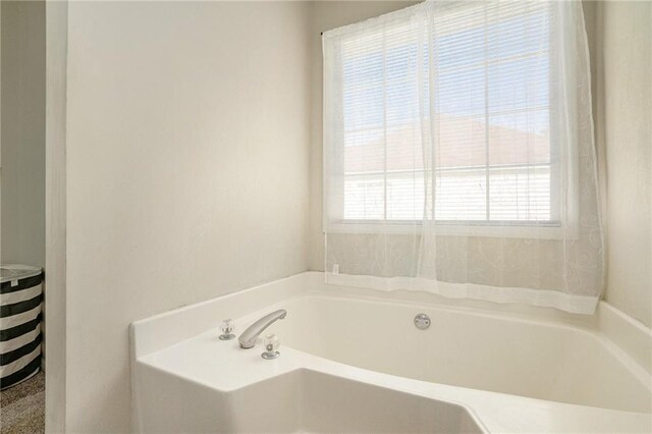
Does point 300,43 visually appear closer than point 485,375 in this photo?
No

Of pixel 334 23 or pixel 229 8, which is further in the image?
pixel 334 23

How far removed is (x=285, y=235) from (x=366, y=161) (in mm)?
585

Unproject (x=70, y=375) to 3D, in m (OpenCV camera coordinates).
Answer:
(-0.69, 0.43, 0.88)

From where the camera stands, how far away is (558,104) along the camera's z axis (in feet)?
4.26

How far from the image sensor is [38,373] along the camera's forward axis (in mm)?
1565

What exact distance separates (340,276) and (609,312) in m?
1.12

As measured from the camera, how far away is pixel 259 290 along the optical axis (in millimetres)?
1509

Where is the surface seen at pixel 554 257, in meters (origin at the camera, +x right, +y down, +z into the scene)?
(0.94, 0.17, 1.35)

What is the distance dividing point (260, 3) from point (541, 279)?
1785 millimetres

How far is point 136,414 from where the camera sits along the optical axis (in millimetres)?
1008

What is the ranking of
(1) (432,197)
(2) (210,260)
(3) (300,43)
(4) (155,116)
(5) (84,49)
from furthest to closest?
(3) (300,43) → (1) (432,197) → (2) (210,260) → (4) (155,116) → (5) (84,49)

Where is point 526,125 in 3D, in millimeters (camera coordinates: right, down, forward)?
(831, -378, 1356)

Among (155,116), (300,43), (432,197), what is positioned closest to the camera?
(155,116)

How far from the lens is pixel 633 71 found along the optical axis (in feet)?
3.35

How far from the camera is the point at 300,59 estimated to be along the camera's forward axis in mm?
1874

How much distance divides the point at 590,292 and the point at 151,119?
173 centimetres

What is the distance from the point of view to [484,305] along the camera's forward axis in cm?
151

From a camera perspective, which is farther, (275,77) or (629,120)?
(275,77)

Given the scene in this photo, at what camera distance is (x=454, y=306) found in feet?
5.14

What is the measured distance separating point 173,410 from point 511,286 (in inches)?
53.6

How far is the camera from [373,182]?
1717mm

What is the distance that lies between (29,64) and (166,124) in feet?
4.85
